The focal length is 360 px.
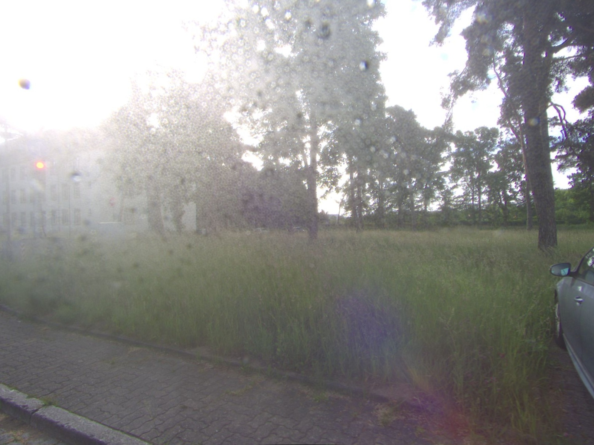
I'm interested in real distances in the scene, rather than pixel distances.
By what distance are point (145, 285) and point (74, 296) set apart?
1925 mm

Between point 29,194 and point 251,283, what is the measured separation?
219 ft

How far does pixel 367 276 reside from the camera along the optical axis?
13.7ft

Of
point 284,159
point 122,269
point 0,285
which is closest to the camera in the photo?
point 122,269

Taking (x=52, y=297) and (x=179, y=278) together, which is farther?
(x=52, y=297)

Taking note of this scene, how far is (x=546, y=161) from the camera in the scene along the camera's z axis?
10.5 m

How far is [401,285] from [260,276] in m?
1.68

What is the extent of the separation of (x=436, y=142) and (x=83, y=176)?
173ft

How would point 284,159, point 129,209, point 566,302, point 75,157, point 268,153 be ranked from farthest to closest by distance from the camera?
1. point 129,209
2. point 284,159
3. point 268,153
4. point 75,157
5. point 566,302

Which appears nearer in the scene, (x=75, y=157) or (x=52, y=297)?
(x=52, y=297)

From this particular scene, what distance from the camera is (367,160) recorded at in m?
19.6

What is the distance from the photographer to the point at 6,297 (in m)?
6.74

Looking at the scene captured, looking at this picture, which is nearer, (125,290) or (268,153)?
(125,290)

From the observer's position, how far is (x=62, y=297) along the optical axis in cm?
598

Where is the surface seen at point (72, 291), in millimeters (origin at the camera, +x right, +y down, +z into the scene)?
(-3864, 1138, 6283)

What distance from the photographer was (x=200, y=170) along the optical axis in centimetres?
2682

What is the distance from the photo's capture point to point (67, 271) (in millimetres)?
6723

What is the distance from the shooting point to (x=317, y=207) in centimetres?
2050

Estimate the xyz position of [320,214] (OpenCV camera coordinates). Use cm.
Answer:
(148, -47, 2282)

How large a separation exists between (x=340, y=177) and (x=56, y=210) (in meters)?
50.1

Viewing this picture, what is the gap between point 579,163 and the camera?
8.61 m

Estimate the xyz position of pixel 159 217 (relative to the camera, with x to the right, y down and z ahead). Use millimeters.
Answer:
(-6769, -211, 17967)

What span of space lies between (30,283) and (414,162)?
162 ft
